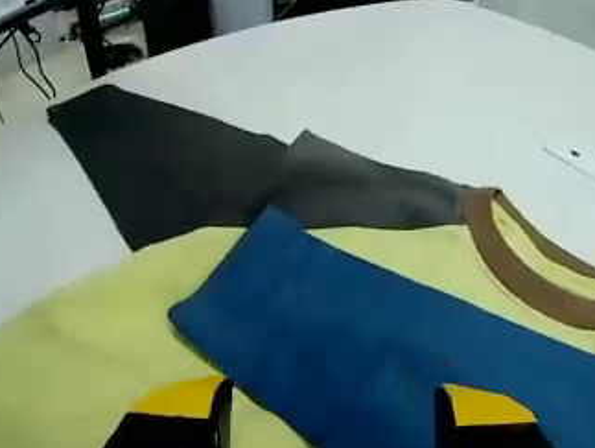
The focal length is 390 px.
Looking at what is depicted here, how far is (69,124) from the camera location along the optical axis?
332 mm

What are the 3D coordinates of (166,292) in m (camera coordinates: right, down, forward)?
(-0.066, 0.035, 0.187)

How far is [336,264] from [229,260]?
55mm

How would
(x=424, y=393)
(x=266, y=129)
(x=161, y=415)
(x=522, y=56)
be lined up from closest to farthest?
(x=161, y=415) < (x=424, y=393) < (x=266, y=129) < (x=522, y=56)

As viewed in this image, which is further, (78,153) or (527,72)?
(527,72)

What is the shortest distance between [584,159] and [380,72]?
0.777ft

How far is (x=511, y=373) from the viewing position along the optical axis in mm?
147

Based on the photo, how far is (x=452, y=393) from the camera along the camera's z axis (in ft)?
0.307

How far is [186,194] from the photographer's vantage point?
248 millimetres

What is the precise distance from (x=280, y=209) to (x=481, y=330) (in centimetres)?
12.8

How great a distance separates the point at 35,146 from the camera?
0.312 metres

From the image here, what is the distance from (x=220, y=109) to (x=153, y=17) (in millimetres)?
2297

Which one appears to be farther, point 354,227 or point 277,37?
point 277,37

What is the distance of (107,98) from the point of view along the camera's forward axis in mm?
368

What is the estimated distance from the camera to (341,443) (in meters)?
0.134

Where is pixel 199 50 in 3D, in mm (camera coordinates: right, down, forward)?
(-133, -229, 472)

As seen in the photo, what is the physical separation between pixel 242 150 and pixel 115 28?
4.012 m

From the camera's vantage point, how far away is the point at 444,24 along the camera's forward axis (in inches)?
23.51

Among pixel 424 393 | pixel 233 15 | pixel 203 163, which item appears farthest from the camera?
pixel 233 15

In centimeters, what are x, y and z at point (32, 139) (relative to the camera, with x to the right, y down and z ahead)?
(-27.1, -8.2, 32.3)

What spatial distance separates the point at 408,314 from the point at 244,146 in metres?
0.177

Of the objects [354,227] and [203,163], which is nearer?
[354,227]

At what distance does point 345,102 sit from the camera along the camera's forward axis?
34.5 cm
